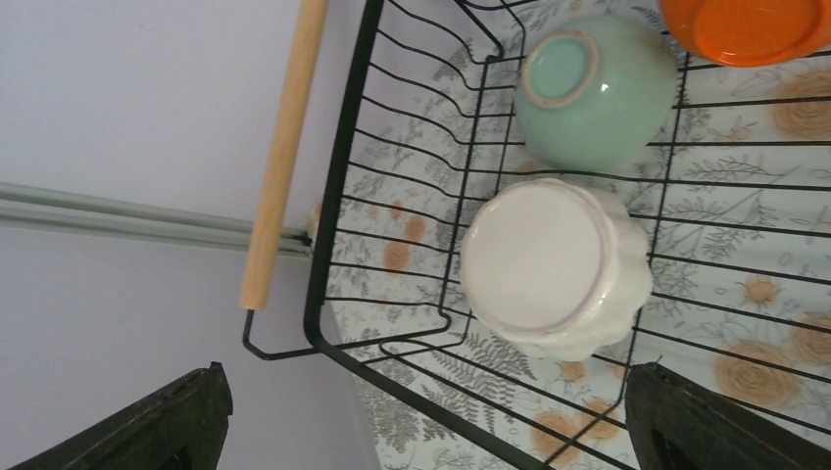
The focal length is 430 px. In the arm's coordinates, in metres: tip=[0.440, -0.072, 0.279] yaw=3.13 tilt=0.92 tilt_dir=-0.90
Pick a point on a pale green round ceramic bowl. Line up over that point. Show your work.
Pale green round ceramic bowl: at (596, 90)
Spot straight below the gripper: (672, 345)
Offset right in the picture ~ -0.008 m
Offset up in the picture ~ 0.164 m
Picture right, in the arm's axes = (cos(yaw), sin(yaw)) = (cos(3.13), sin(3.13)) = (-1.000, 0.012)
Picture up, in the arm's axes = (-sin(yaw), cos(yaw)) = (-0.012, -1.000)
Move = offset right * picture right + offset up * picture up = -0.008 * (-1.000, 0.012) + 0.164 * (-0.012, -1.000) = (0.006, -0.164) m
New position = tip + move = (0.440, -0.072) + (0.006, -0.164) = (0.446, -0.236) m
Length of the move = sqrt(0.006**2 + (-0.164)**2) = 0.164 m
Lined up before the move (within 0.02 m)? 0.164 >= 0.02, so no
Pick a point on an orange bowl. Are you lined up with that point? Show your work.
Orange bowl: at (743, 33)
Spot straight below the gripper: (672, 345)
Offset right in the picture ~ 0.070 m
Offset up in the picture ~ 0.163 m
Picture right, in the arm's axes = (cos(yaw), sin(yaw)) = (cos(3.13), sin(3.13)) = (-1.000, 0.012)
Picture up, in the arm's axes = (-sin(yaw), cos(yaw)) = (-0.012, -1.000)
Move = offset right * picture right + offset up * picture up = 0.070 * (-1.000, 0.012) + 0.163 * (-0.012, -1.000) = (-0.072, -0.162) m
New position = tip + move = (0.440, -0.072) + (-0.072, -0.162) = (0.368, -0.234) m
Length of the move = sqrt((-0.072)**2 + (-0.162)**2) = 0.177 m
Lined up (within 0.02 m)? 0.177 >= 0.02, so no
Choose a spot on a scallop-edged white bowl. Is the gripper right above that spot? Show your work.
Scallop-edged white bowl: at (555, 268)
Spot straight below the gripper: (672, 345)
Offset right in the picture ~ -0.051 m
Offset up in the picture ~ 0.052 m
Picture right, in the arm's axes = (cos(yaw), sin(yaw)) = (cos(3.13), sin(3.13)) = (-1.000, 0.012)
Picture up, in the arm's axes = (-sin(yaw), cos(yaw)) = (-0.012, -1.000)
Move = offset right * picture right + offset up * picture up = -0.051 * (-1.000, 0.012) + 0.052 * (-0.012, -1.000) = (0.050, -0.053) m
New position = tip + move = (0.440, -0.072) + (0.050, -0.053) = (0.490, -0.125) m
Length of the move = sqrt(0.050**2 + (-0.053)**2) = 0.073 m
Lined up (within 0.02 m)? 0.073 >= 0.02, so no
